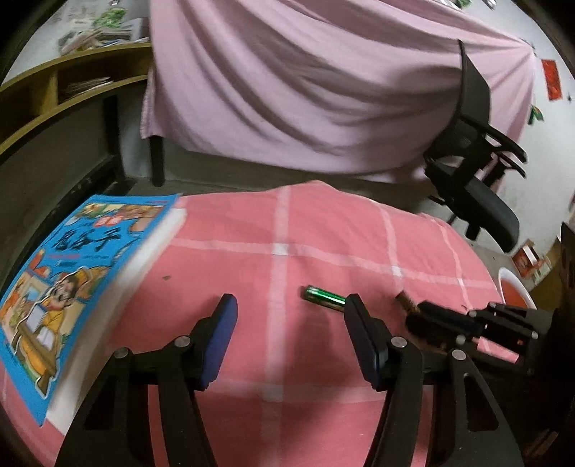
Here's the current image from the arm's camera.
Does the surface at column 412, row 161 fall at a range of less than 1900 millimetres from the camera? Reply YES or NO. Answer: YES.
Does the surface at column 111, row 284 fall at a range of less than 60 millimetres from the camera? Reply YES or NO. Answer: NO.
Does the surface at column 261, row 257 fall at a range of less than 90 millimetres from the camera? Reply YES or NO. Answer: NO.
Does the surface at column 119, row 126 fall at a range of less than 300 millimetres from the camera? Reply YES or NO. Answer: NO.
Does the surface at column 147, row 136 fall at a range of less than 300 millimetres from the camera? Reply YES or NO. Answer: NO.
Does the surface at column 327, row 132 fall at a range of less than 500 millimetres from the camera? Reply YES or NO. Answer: NO.
